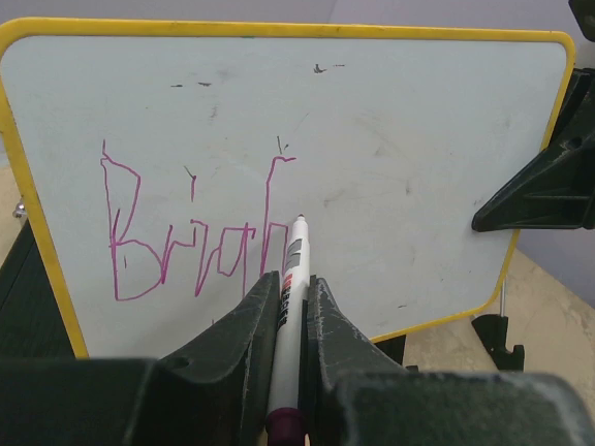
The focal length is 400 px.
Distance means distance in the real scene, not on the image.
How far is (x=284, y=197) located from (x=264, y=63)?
67mm

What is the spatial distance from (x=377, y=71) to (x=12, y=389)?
0.639 ft

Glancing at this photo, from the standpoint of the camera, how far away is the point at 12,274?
10.96 inches

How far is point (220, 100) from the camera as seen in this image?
0.18 meters

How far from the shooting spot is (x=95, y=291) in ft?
0.65

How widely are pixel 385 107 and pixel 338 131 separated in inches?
1.12

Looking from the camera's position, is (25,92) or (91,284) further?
(91,284)

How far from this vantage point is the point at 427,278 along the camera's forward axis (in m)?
0.28

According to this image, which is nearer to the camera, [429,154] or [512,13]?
[429,154]

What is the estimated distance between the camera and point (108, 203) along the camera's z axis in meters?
0.18

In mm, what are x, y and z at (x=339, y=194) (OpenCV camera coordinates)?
(23, -16, 221)

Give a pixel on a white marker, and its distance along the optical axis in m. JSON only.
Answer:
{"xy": [289, 279], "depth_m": 0.144}

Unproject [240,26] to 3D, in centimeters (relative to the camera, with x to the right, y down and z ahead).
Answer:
(-2.4, -8.2, 16.8)

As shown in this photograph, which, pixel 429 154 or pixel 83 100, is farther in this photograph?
pixel 429 154

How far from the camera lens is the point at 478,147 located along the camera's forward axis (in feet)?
0.78

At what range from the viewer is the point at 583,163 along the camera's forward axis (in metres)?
0.25

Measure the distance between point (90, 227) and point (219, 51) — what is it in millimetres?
97

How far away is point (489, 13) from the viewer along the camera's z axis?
572 mm
